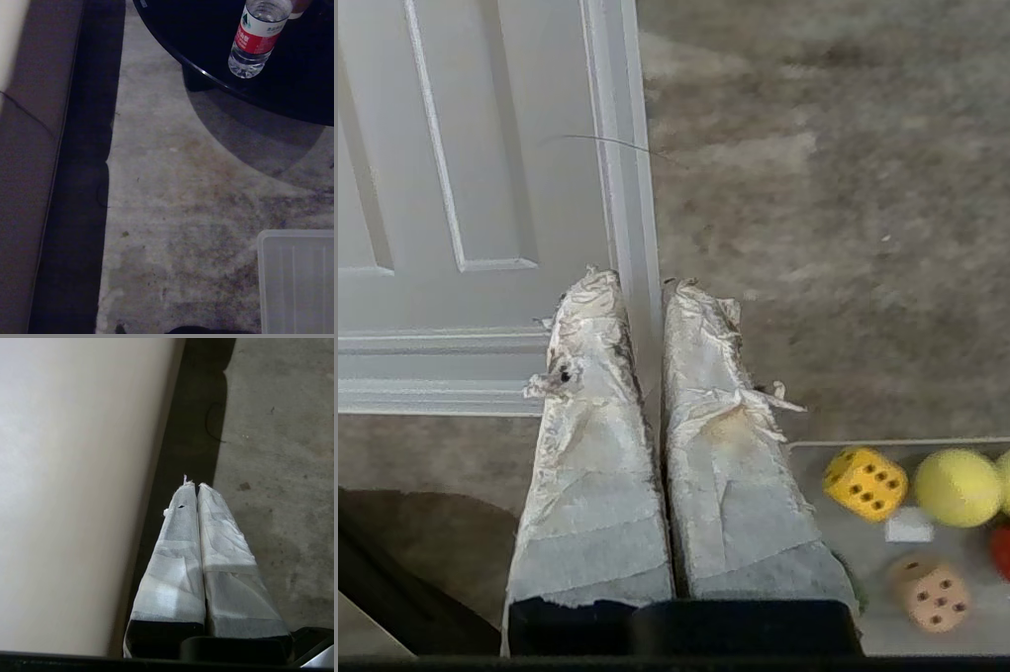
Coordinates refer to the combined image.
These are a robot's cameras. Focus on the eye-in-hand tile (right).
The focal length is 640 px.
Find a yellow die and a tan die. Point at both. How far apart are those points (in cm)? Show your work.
Yellow die: at (864, 483), depth ≈ 54.4 cm
Tan die: at (932, 595), depth ≈ 53.8 cm
Difference across the image ≈ 10.9 cm
Depth difference = 54.4 - 53.8 = 0.6 cm
Total distance = √(difference across the image² + depth difference²) = √(10.9² + 0.6²) = 10.9 cm
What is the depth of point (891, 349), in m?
0.60
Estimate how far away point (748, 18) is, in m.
0.63
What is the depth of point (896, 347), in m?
0.60
